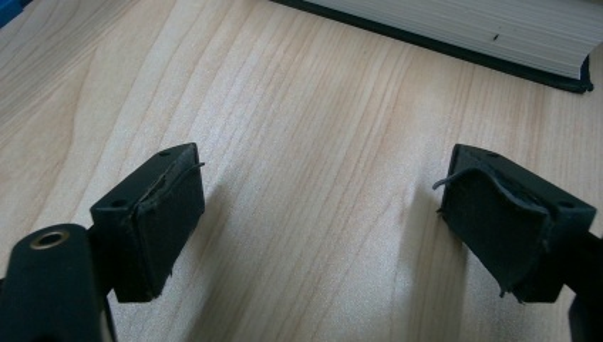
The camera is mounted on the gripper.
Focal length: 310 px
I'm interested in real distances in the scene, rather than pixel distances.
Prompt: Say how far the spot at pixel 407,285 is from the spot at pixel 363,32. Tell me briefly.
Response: Looks like 105 mm.

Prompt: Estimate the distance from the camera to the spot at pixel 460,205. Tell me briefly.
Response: About 85 mm.

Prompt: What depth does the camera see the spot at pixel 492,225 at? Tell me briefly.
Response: It's about 74 mm away.

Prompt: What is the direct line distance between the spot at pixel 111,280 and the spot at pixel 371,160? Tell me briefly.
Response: About 83 mm.

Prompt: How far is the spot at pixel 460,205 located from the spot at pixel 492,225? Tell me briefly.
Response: The distance is about 12 mm.

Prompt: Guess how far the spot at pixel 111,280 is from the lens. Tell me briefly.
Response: The depth is 62 mm.

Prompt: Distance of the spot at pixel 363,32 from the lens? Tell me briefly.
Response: Around 135 mm.

